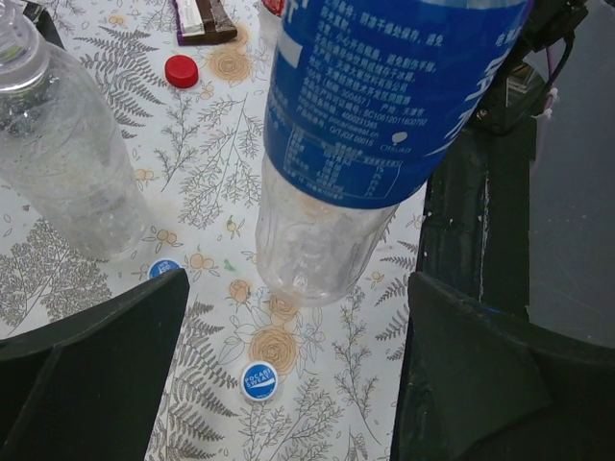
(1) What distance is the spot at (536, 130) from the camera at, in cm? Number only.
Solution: 46.1
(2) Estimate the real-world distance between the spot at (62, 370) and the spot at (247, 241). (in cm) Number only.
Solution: 25.8
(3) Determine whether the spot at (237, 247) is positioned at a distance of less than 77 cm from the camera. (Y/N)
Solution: Y
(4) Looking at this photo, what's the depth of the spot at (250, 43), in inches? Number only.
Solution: 16.1
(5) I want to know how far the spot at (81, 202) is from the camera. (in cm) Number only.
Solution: 20.2
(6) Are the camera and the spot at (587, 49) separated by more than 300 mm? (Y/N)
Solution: Y
